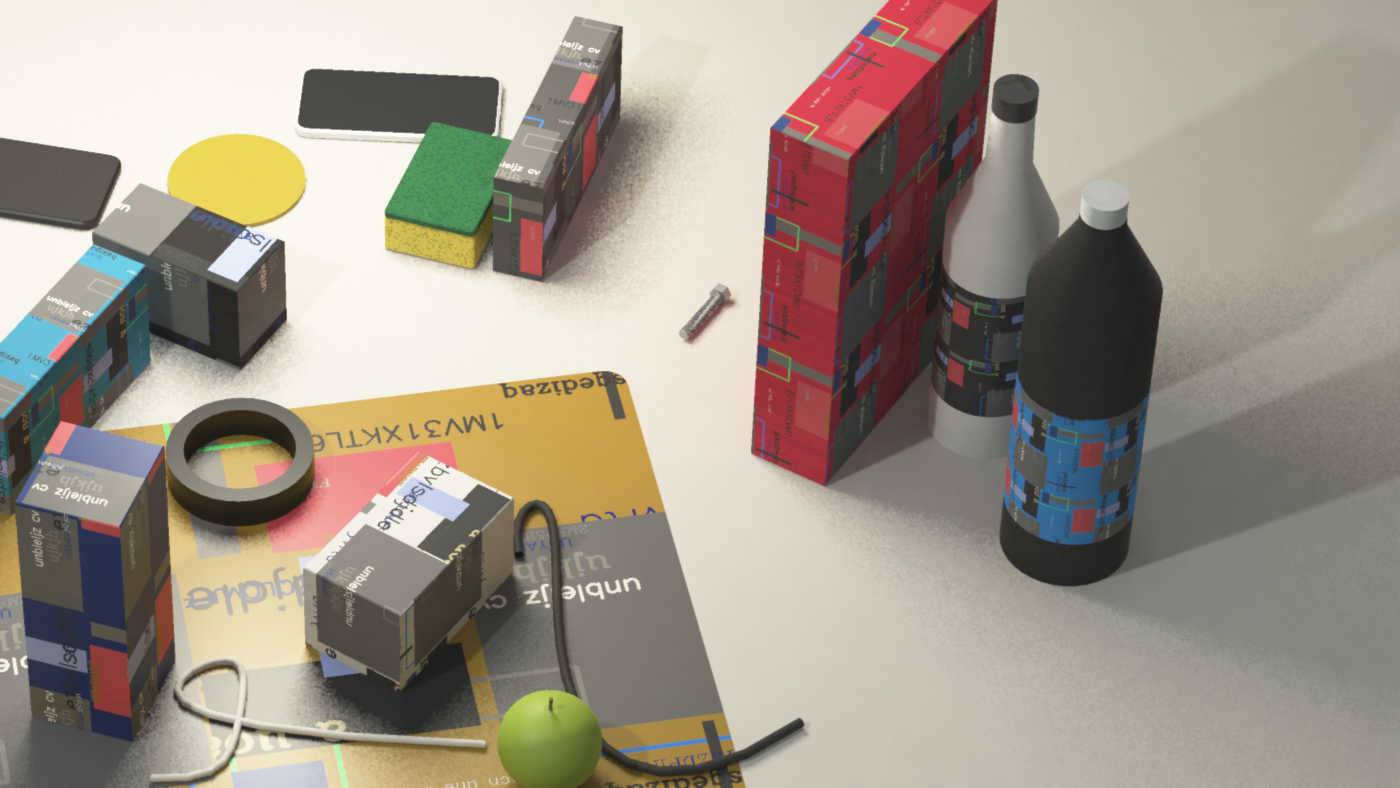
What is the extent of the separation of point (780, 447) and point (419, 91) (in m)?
0.456

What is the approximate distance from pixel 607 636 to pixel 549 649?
40 mm

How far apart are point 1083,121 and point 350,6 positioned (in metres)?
0.556

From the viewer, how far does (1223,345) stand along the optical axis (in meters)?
3.601

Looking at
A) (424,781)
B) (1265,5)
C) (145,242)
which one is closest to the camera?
(424,781)

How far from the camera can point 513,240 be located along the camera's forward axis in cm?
360.3

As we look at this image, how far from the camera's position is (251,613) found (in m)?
3.380

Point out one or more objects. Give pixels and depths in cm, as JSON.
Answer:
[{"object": "bottle", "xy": [989, 280], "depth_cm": 339.7}, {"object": "coaster", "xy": [239, 178], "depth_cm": 368.6}]

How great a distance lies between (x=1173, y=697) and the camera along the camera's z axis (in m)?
3.355

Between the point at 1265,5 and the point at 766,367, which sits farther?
the point at 1265,5

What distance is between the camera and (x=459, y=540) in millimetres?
3333

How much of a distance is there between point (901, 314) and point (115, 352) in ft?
1.762

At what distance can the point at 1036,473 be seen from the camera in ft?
11.043

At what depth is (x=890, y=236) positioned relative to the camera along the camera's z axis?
3405mm

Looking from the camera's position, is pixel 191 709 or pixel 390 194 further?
pixel 390 194

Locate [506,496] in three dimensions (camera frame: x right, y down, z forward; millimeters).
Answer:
(-127, 67, 3364)

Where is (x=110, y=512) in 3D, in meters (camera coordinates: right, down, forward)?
(-0.365, 0.073, 3.166)

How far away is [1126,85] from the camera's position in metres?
3.802
